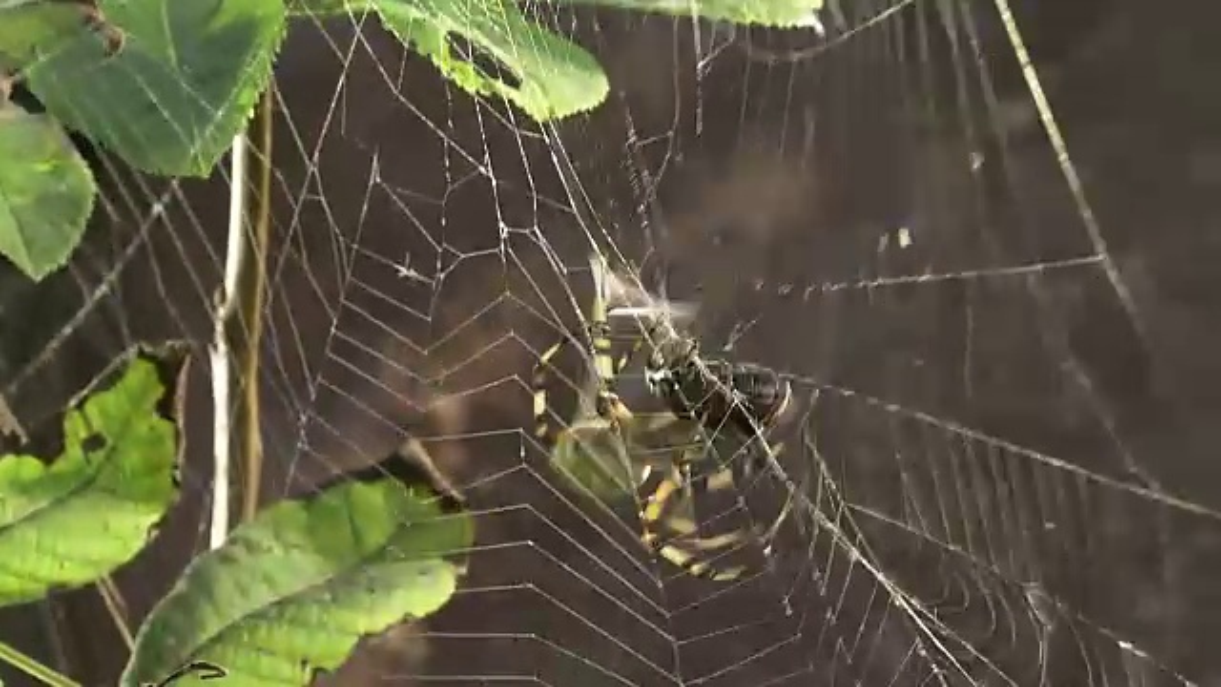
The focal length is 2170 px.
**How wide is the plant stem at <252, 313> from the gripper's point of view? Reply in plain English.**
Probably around 0.003 meters.

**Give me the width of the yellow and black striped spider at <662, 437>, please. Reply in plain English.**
Around 0.023 meters across.

